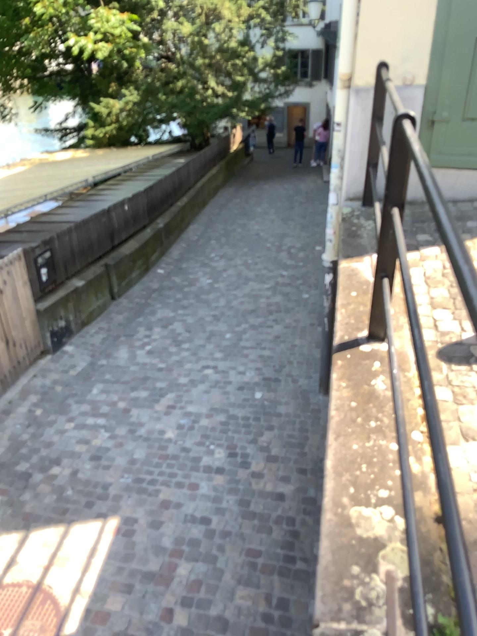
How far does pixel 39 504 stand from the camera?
12.3ft

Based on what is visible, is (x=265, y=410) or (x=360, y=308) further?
(x=265, y=410)

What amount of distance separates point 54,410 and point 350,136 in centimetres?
357

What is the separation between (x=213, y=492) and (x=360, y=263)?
1995mm

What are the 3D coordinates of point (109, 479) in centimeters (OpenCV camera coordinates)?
(-99, 124, 396)

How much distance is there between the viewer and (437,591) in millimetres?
1354

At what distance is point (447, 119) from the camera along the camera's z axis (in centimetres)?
345

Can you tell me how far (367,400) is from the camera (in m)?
1.97

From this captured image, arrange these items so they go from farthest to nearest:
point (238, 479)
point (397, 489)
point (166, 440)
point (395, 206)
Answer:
1. point (166, 440)
2. point (238, 479)
3. point (395, 206)
4. point (397, 489)

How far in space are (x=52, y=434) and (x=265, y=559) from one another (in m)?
2.26

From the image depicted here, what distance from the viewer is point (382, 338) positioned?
2.34 metres

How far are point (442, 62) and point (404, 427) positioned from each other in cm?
265

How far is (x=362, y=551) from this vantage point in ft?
4.69

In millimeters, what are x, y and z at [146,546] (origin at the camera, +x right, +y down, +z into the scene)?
(-600, 1488, 3361)

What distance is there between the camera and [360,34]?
3455mm

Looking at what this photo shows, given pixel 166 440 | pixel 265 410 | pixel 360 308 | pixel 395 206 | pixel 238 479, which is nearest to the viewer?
pixel 395 206

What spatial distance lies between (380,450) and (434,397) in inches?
11.9

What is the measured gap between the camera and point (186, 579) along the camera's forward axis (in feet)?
10.2

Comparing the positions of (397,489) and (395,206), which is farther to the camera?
(395,206)

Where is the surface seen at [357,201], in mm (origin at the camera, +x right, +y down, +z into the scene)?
(883, -858, 3887)

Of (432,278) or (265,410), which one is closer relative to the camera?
(432,278)

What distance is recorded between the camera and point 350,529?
4.93 feet

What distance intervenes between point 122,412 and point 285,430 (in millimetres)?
1530
